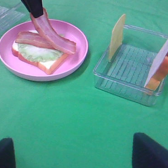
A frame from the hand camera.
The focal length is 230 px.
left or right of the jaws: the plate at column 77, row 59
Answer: right
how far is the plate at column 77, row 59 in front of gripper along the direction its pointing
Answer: 40.9 cm
